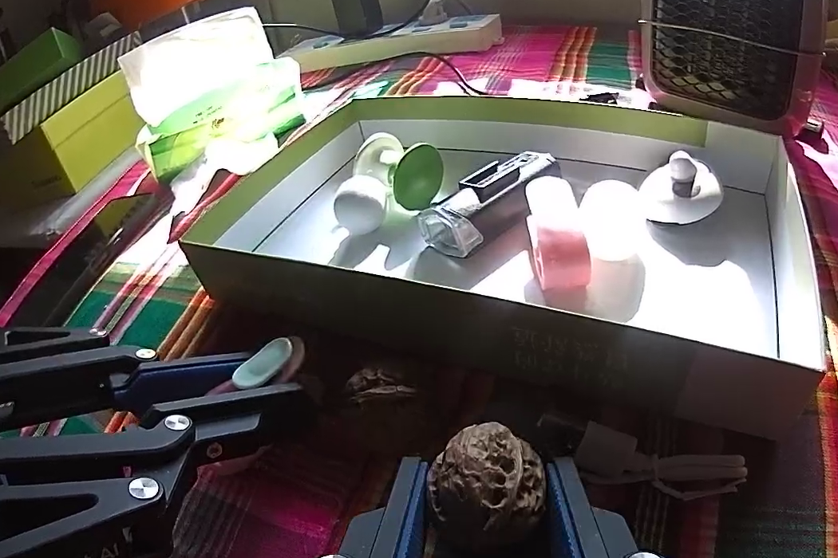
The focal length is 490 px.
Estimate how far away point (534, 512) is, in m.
0.10
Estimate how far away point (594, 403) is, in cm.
14.9
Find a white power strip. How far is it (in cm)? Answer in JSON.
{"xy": [465, 32], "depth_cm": 40.3}
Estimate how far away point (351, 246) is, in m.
0.21
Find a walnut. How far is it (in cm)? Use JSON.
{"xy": [487, 485], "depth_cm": 10.4}
